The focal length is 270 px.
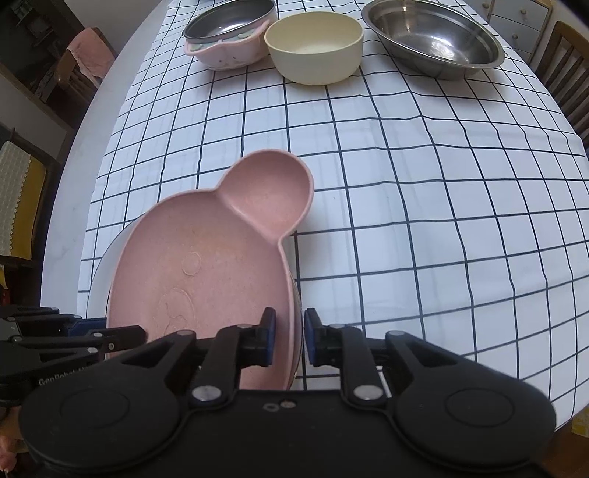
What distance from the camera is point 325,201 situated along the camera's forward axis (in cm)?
23.1

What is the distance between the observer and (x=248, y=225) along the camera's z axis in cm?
17.3

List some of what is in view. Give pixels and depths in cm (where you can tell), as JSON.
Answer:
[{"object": "pink steel-lined bowl", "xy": [228, 37], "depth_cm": 23.4}, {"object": "wide steel bowl", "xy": [434, 37], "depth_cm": 27.2}, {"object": "cream bowl", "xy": [313, 48]}, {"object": "pink plate", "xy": [206, 265], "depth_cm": 18.6}, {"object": "checked tablecloth", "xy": [405, 184], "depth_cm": 22.2}, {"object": "white plate", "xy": [99, 279], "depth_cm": 25.0}]

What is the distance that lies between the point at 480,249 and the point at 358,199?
0.388 feet

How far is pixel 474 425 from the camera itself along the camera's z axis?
3.8cm

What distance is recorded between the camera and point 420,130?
0.234 meters

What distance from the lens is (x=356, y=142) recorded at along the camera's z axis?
241mm

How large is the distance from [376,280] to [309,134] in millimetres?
153

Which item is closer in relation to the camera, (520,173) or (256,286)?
(256,286)

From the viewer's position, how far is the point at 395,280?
0.203 m

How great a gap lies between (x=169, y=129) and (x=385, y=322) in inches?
12.48

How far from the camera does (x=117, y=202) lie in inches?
10.80

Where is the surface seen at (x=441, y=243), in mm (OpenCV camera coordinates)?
(126, -5, 203)

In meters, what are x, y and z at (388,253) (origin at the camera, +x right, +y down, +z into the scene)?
(0.079, 0.003, 0.209)

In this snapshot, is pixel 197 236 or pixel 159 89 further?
pixel 159 89

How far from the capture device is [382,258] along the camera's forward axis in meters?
0.209

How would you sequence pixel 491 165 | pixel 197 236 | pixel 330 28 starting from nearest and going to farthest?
pixel 197 236, pixel 491 165, pixel 330 28

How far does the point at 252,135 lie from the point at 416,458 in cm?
28.4
